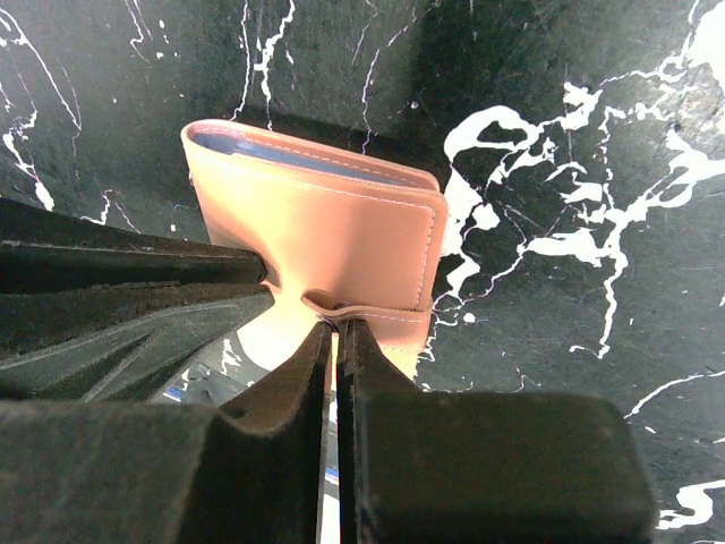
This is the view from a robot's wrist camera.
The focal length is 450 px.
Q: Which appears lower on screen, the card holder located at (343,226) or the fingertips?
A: the fingertips
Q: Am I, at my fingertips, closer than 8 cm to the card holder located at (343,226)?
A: yes
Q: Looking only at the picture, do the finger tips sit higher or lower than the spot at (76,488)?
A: higher
